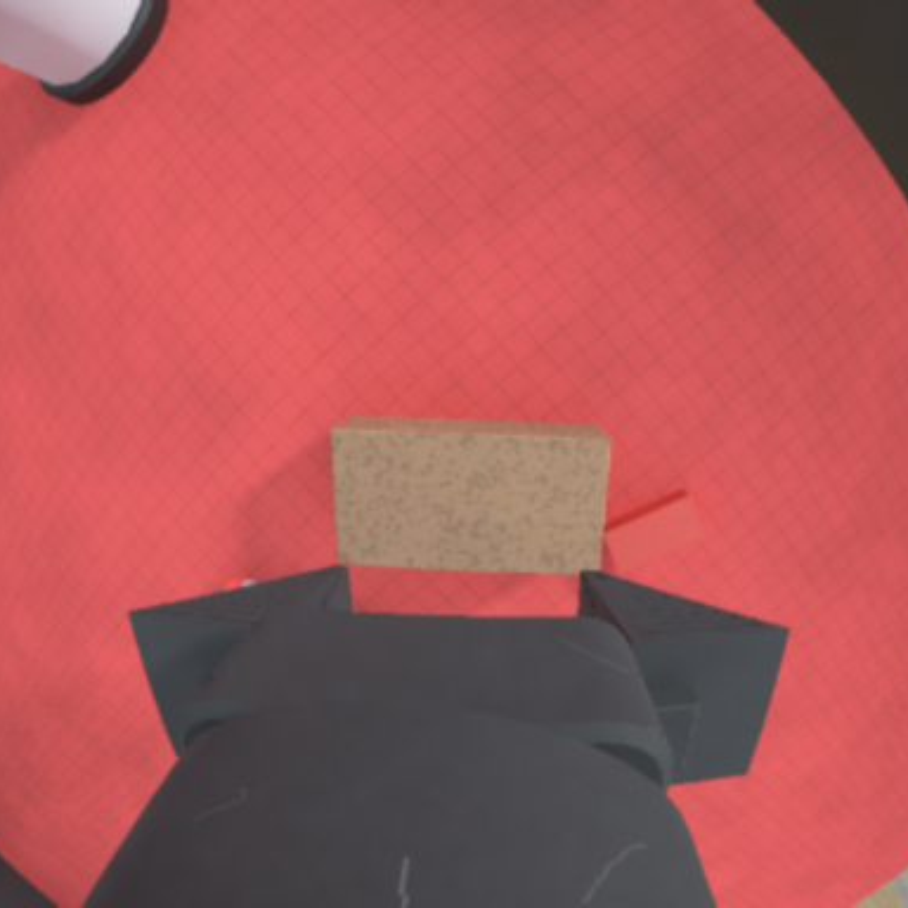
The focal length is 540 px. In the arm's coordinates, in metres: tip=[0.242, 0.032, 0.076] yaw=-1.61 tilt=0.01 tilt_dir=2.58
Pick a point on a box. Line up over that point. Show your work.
Box: pixel (469, 495)
Where the gripper would land: (477, 507)
Error right in the image ≈ -0.003 m
Error up in the image ≈ 0.005 m
Image right, in the arm's axes = (cos(yaw), sin(yaw)) = (cos(-1.61), sin(-1.61)) = (-0.039, -0.999)
Image up, in the arm's axes = (-sin(yaw), cos(yaw)) = (0.999, -0.039)
Move = error right × image right + error up × image up = -0.003 × (-0.039, -0.999) + 0.005 × (0.999, -0.039) = (0.005, 0.003) m
Target = tip + move = (0.242, 0.032) + (0.005, 0.003) = (0.247, 0.035) m
Length of the move = √(0.005² + 0.003²) = 0.006 m
Already lined up (within 0.02 m)? 0.006 < 0.02, so yes
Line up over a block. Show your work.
Block: pixel (651, 530)
Where the gripper would land: (477, 507)
Error right in the image ≈ 0.077 m
Error up in the image ≈ -0.018 m
Image right, in the arm's axes = (cos(yaw), sin(yaw)) = (cos(-1.61), sin(-1.61)) = (-0.039, -0.999)
Image up, in the arm's axes = (-sin(yaw), cos(yaw)) = (0.999, -0.039)
Move = error right × image right + error up × image up = 0.077 × (-0.039, -0.999) + (-0.018) × (0.999, -0.039) = (-0.021, -0.076) m
Target = tip + move = (0.242, 0.032) + (-0.021, -0.076) = (0.221, -0.044) m
Length of the move = √((-0.021)² + (-0.076)²) = 0.079 m
Already lined up (within 0.02 m)? 0.079 ≥ 0.02, so no
